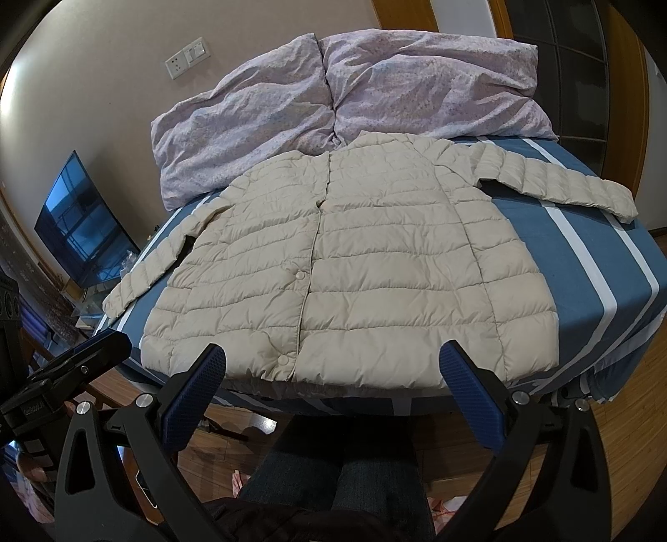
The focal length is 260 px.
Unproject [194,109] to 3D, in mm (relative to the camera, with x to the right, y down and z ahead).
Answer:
(-424, -494, 591)

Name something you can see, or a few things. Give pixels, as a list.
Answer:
- dark screen [79, 225]

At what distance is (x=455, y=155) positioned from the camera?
0.397 meters

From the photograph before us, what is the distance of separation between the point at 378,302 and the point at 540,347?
0.526 feet

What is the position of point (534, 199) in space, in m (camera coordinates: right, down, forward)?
(0.316, -0.113, 0.302)

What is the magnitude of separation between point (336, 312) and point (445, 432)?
84.3cm

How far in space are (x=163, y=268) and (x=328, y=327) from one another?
1.351 ft

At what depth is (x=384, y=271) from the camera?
264mm

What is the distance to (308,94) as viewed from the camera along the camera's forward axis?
21.61 inches

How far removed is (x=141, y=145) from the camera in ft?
2.460

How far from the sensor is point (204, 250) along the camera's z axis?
41.1 cm

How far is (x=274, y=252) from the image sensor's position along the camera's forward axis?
1.089 ft

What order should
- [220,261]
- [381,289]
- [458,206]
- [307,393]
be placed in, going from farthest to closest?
[220,261]
[458,206]
[381,289]
[307,393]

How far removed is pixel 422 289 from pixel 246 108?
2.104 ft

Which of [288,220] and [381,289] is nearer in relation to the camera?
[381,289]

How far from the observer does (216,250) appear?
40.2 centimetres

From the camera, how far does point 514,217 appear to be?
0.289m

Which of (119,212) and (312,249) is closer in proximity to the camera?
(312,249)
